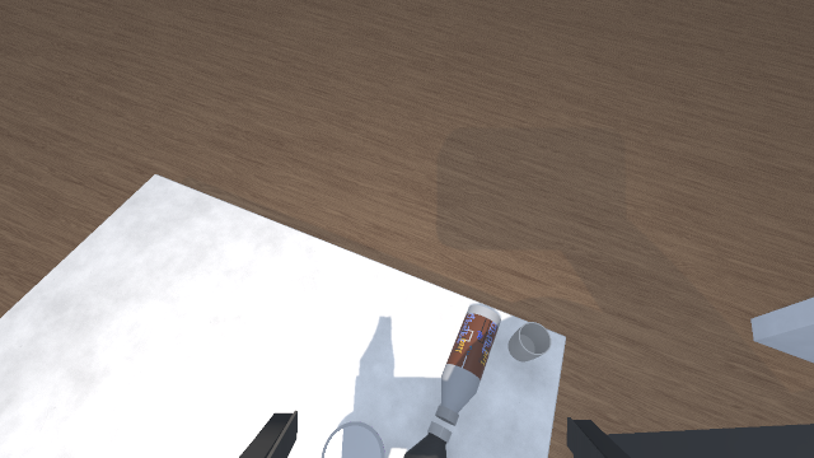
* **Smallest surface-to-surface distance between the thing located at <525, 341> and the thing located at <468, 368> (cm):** 2.4
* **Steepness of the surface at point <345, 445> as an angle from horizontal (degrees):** 0
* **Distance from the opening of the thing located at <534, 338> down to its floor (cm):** 5.3
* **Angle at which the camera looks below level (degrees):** 58
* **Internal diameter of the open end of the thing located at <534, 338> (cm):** 4.3
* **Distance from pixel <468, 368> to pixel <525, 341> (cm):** 12.5
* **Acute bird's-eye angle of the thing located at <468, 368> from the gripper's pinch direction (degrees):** 65
